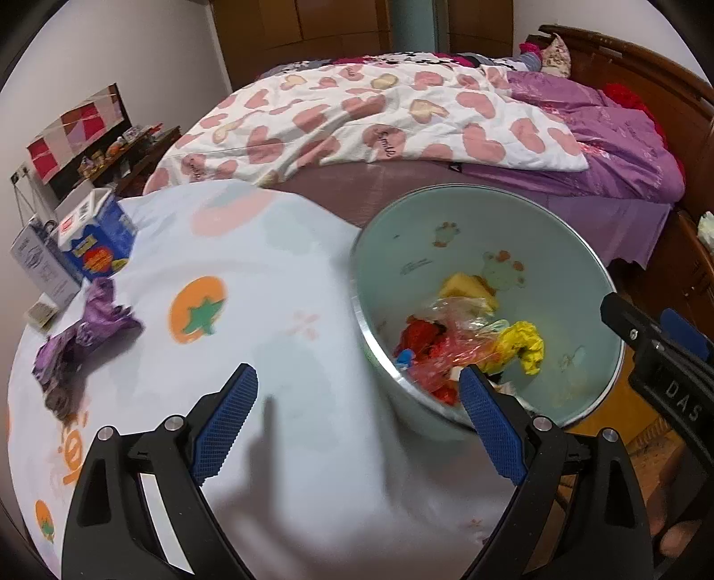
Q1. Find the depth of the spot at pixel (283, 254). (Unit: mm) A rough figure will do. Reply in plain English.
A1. The distance from the camera to the spot at pixel (283, 254) comes out to 184 mm.

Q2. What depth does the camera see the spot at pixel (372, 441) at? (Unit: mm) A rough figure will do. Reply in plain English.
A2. The distance from the camera to the spot at pixel (372, 441) is 113 mm.

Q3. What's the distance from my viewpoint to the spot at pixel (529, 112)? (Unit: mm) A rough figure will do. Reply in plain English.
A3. The picture puts the spot at pixel (529, 112) at a depth of 539 mm.

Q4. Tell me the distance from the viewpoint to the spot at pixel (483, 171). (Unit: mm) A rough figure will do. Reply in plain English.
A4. The estimated depth of the spot at pixel (483, 171) from the camera is 558 mm.

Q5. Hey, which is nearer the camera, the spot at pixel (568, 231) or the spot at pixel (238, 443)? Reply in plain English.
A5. Comparing the spot at pixel (568, 231) and the spot at pixel (238, 443), the smaller distance from the camera belongs to the spot at pixel (238, 443).

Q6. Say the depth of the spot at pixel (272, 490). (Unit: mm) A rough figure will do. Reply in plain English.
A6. Looking through the camera, the spot at pixel (272, 490) is about 99 mm away.

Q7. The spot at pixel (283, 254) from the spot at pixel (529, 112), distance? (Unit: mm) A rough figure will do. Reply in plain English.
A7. The distance of the spot at pixel (283, 254) from the spot at pixel (529, 112) is about 806 mm.

